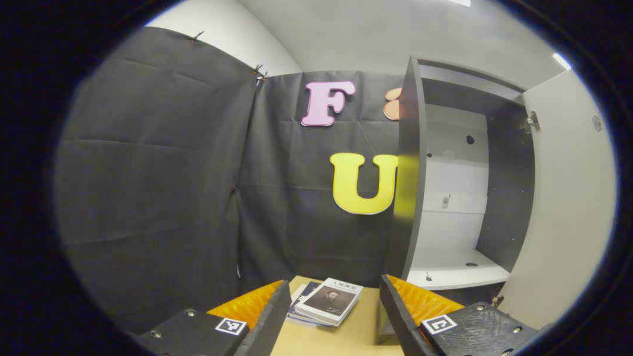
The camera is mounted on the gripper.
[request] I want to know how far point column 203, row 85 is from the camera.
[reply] That's 753mm.
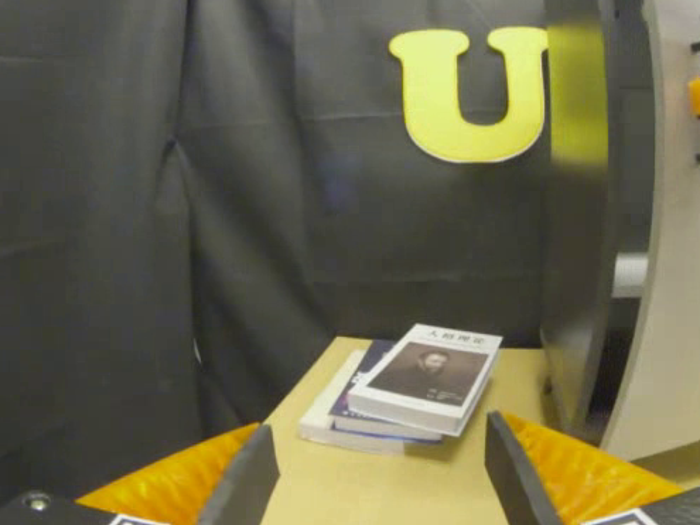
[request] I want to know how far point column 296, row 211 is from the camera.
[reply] That's 1013mm.
